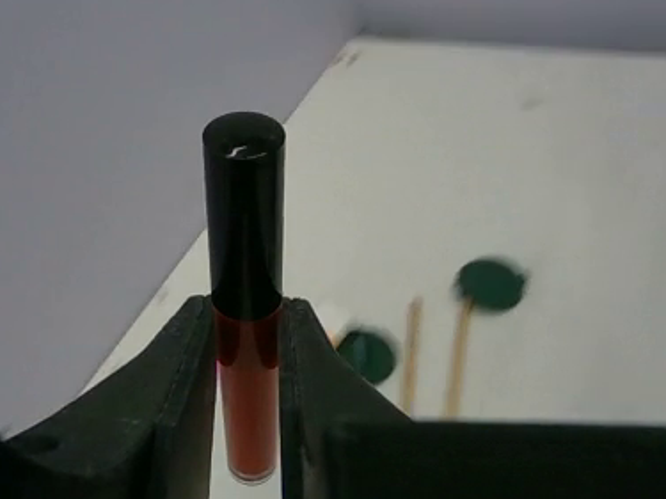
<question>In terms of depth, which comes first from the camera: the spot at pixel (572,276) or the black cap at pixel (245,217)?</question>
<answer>the black cap at pixel (245,217)</answer>
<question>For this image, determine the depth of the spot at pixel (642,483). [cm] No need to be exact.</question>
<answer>3 centimetres</answer>
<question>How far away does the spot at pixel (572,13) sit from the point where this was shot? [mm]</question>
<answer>796 millimetres</answer>
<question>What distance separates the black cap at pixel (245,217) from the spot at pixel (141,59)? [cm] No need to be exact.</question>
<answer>51 centimetres</answer>
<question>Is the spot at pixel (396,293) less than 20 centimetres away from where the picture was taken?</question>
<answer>no</answer>
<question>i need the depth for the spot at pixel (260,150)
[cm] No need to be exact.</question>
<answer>11 centimetres</answer>
